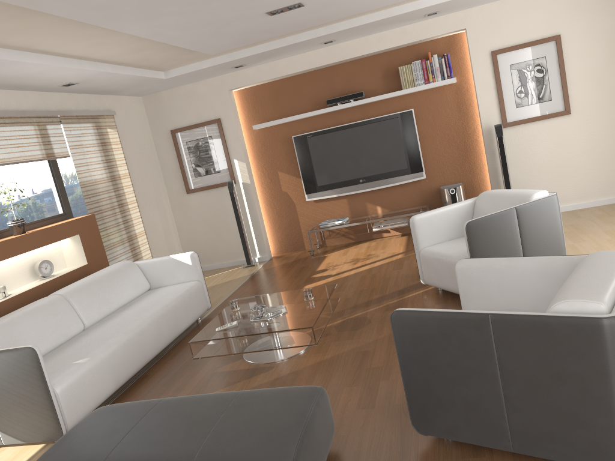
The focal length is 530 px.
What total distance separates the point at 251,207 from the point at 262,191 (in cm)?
32

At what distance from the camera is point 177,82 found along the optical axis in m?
6.67

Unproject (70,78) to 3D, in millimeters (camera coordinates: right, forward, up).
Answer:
(-2253, 5064, 1442)

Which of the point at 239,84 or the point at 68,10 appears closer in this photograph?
the point at 68,10

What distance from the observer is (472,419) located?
7.38 ft

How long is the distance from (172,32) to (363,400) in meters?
3.12

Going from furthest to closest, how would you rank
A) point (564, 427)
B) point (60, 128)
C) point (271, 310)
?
point (60, 128)
point (271, 310)
point (564, 427)

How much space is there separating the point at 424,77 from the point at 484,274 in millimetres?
4185

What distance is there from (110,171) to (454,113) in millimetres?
4199

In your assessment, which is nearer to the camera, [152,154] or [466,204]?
[466,204]

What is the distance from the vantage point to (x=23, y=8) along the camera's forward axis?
3.19 meters

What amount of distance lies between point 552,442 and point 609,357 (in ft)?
1.45

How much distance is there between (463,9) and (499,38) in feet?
1.74

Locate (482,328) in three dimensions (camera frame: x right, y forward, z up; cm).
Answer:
(69, 211, -39)

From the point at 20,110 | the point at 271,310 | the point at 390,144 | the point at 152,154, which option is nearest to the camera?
the point at 271,310

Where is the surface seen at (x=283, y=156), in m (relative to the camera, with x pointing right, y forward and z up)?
(-0.33, 7.19, 1.00)

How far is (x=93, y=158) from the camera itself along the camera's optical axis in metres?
5.96

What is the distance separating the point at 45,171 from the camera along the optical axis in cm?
558

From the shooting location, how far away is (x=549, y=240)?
4.07m

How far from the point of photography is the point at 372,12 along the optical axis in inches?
218

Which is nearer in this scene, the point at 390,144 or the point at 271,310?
the point at 271,310

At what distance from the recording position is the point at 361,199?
7.06m

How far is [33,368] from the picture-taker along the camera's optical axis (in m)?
3.11
